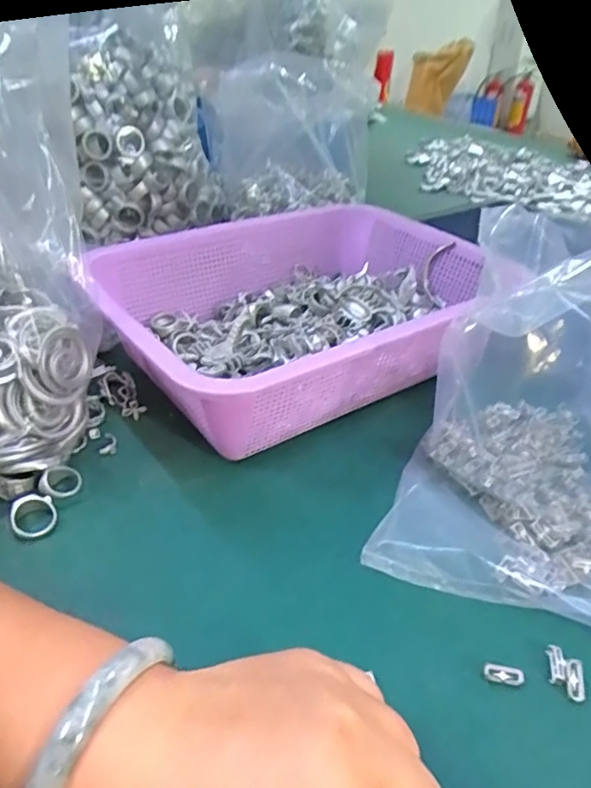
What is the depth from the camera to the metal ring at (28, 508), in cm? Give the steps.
Edges: (9, 516), (57, 516)
Real span across the view ≈ 2.7 cm
Apparent span = 57 - 9 = 48 px
Focal length ≈ 580 px
Distance = focal length * real span / apparent span = 580 * 2.7 / 48 = 32.6 cm
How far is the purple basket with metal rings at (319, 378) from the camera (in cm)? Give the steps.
Edges: (105, 318), (479, 247)
Real span across the view ≈ 30.2 cm
Apparent span = sqrt((479 - 105)^2 + (318 - 247)^2) = 381 px
Distance = focal length * real span / apparent span = 580 * 30.2 / 381 = 46.0 cm
